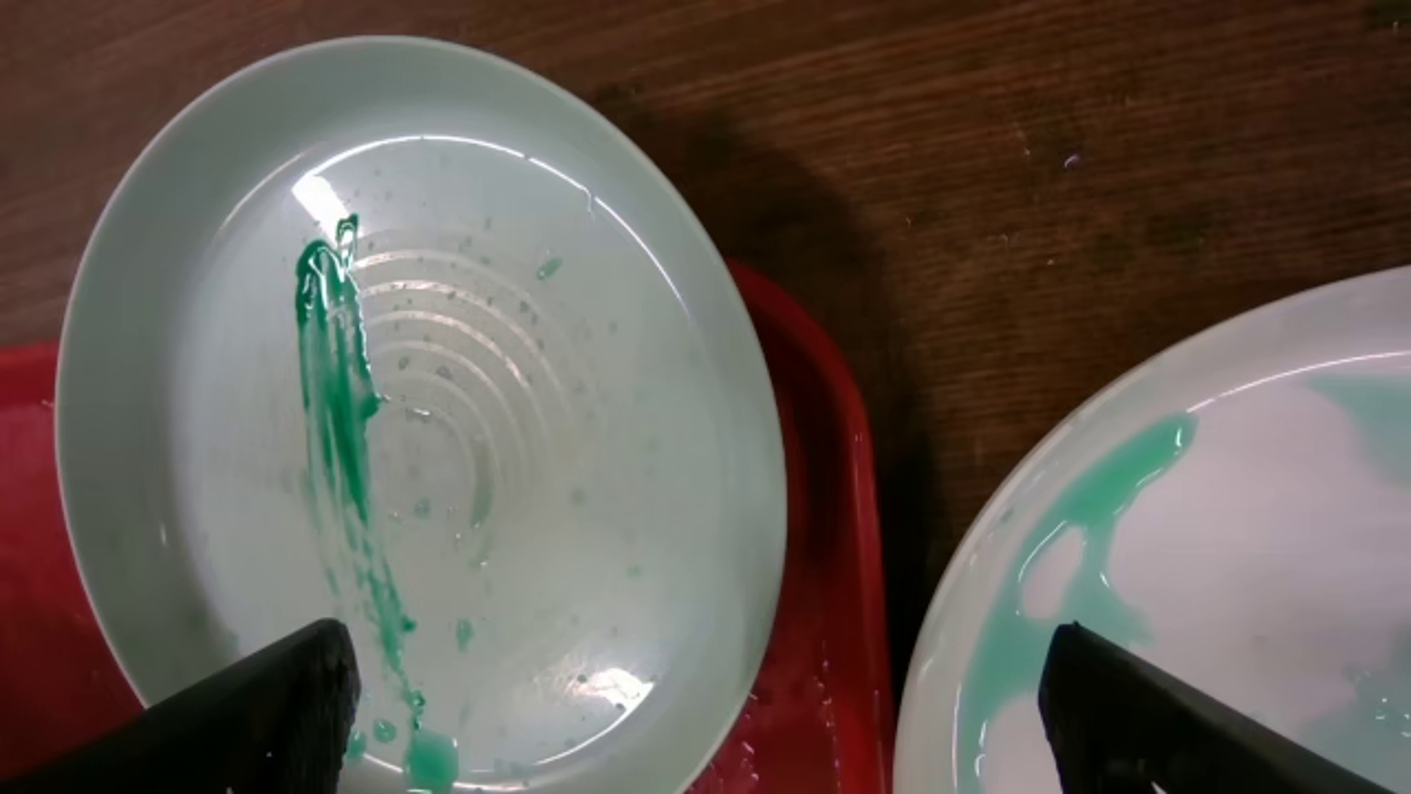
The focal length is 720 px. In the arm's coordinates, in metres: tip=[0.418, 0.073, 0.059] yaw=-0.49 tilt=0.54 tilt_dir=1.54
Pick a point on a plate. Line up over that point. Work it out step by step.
Plate: pixel (419, 420)
Where the gripper would land: (753, 594)
Gap right in the picture ≈ -0.081 m
Gap up in the picture ≈ 0.033 m
Picture right, in the arm's axes = (cos(yaw), sin(yaw)) = (cos(-0.49), sin(-0.49)) = (0.882, -0.471)
Picture up, in the arm's axes = (-sin(yaw), cos(yaw)) = (0.471, 0.882)
Move = gap right × picture right + gap up × picture up = -0.081 × (0.882, -0.471) + 0.033 × (0.471, 0.882) = (-0.056, 0.067) m
Goal = tip + move = (0.418, 0.073) + (-0.056, 0.067) = (0.362, 0.140) m
Length of the move = √((-0.056)² + 0.067²) = 0.087 m
Lined up to begin with (within 0.02 m)? 0.087 ≥ 0.02, so no
